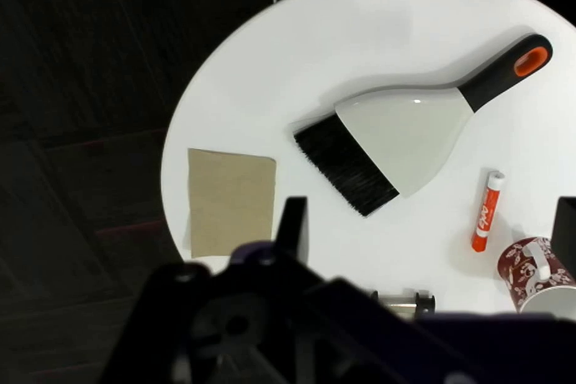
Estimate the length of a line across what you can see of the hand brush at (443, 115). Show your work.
Real span ~ 25.6 cm
Endpoints: (323, 173), (536, 71)
Span in pixels = sqrt((536 - 323)**2 + (173 - 71)**2) = 236 px
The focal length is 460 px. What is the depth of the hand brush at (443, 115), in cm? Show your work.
Depth = focal length * real span / span in pixels = 460 * 25.6 / 236 = 49.9 cm
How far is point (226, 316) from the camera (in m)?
0.112
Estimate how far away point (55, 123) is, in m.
1.309
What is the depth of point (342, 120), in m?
0.501
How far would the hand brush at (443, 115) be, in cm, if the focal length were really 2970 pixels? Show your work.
Depth = focal length * real span / span in pixels = 2970 * 25.6 / 236 = 322.2 cm
